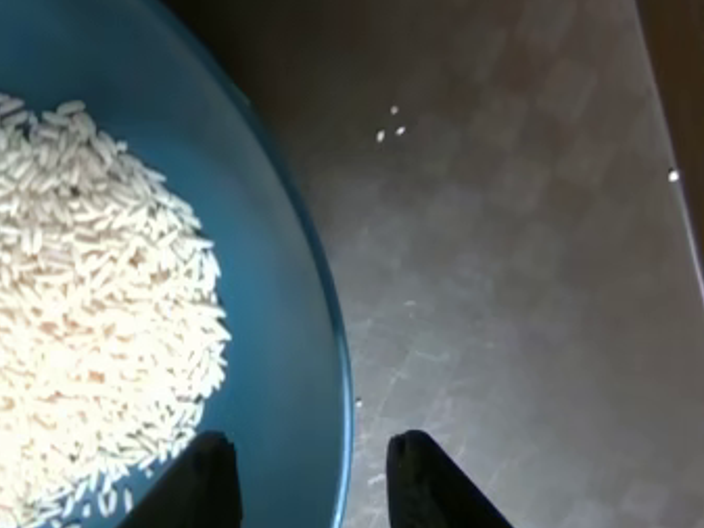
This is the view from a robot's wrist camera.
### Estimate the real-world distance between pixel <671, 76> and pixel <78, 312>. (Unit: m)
About 0.153 m.

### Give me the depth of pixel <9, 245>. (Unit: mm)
Around 147 mm.

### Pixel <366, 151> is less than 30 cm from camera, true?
Yep

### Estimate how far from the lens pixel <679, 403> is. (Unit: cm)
Around 19.1 cm.

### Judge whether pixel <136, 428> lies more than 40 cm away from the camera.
Nope

